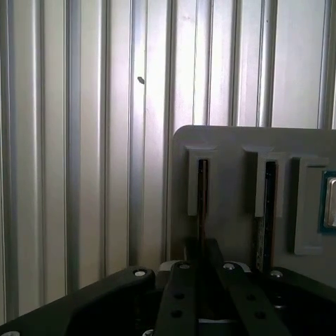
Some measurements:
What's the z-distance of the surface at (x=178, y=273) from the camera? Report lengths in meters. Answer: 0.111 meters
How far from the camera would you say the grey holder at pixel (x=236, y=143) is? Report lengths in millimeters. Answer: 164 millimeters
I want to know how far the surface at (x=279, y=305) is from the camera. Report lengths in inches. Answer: 4.1 inches
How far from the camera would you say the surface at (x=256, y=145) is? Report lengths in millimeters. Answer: 164 millimeters
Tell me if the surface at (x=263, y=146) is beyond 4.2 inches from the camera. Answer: yes
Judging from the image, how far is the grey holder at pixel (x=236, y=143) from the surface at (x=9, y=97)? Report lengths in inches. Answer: 5.6 inches
